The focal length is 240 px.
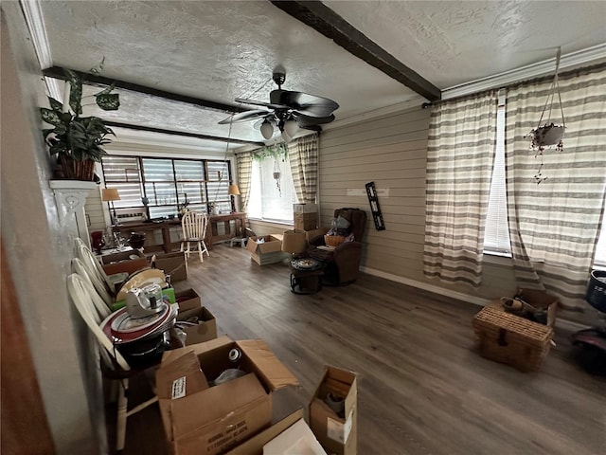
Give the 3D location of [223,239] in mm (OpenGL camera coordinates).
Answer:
(-2115, -317, -6316)

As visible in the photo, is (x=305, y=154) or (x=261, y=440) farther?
(x=305, y=154)

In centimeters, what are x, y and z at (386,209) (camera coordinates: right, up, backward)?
(126, 26, -356)

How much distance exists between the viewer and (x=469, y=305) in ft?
9.21

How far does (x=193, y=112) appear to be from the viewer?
3459 mm

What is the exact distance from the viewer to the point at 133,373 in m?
1.23

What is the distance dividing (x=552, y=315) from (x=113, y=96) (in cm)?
374

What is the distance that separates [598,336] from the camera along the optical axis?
6.04ft

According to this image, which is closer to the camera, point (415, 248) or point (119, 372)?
point (119, 372)

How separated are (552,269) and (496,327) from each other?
0.99 metres

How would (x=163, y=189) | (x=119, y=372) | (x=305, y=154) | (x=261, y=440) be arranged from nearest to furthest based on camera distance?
(x=261, y=440)
(x=119, y=372)
(x=305, y=154)
(x=163, y=189)

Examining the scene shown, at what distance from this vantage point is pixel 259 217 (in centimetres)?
642

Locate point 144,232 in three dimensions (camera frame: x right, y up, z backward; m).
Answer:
(-3.40, -0.11, -5.07)

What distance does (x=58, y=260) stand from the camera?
3.40 feet

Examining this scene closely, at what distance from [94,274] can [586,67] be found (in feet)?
14.0

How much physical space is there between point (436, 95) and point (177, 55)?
8.87ft

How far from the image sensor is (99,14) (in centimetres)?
151

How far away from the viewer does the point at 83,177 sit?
129 centimetres

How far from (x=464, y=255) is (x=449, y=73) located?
1.98 metres

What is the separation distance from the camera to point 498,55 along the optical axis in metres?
2.05

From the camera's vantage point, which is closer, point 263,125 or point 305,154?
point 263,125

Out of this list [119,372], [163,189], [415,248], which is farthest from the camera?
[163,189]

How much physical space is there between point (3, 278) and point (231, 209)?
6.17m
